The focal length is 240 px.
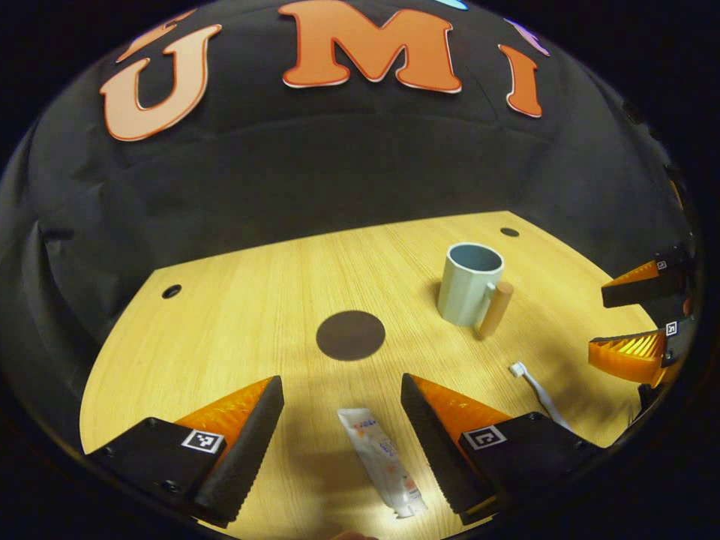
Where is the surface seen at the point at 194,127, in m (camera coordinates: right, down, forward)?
(-0.303, -0.314, 0.295)

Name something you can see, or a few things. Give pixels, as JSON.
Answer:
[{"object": "toothpaste", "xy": [382, 461]}]

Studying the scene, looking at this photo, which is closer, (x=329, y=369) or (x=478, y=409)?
(x=478, y=409)

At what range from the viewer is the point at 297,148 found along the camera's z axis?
15.72 inches

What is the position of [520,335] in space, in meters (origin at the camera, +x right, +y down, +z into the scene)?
(0.219, 0.097, 0.260)

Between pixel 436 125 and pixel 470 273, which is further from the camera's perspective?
pixel 436 125

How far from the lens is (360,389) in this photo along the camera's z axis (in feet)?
0.746

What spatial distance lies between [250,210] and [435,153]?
43.7 centimetres

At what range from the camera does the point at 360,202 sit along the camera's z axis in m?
0.522

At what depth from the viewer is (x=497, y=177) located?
0.532 m

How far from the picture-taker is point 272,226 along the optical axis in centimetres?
50.7

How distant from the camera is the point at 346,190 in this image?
1.617ft

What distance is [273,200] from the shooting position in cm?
46.5

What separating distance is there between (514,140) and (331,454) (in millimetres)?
755

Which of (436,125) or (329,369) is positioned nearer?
(329,369)

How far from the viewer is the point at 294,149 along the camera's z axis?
1.308 ft

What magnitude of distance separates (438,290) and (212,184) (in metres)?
0.482

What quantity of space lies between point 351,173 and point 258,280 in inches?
12.28
